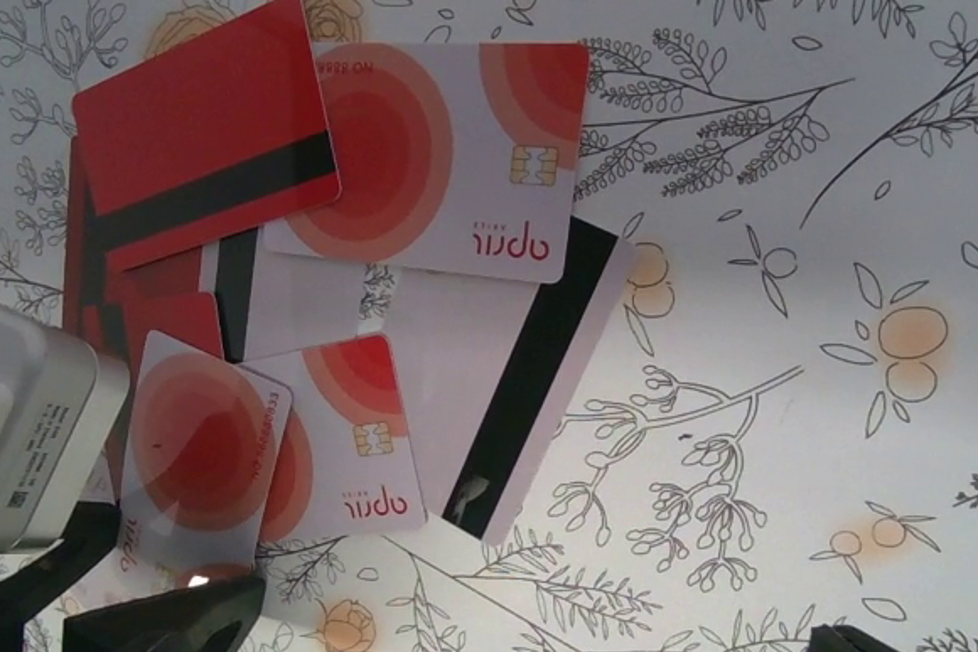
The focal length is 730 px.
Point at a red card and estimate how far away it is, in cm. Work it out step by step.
Position in the image: (203, 135)
Edges: (172, 50), (234, 232)
Apparent size = sqrt((234 - 172)^2 + (232 - 50)^2) = 192 px
Actual size ≈ 5.4 cm
Distance from the camera = focal length * actual size / apparent size = 730 * 5.4 / 192 = 20.5 cm
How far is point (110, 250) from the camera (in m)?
0.220
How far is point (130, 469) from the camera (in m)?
0.233
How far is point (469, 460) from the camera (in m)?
0.190
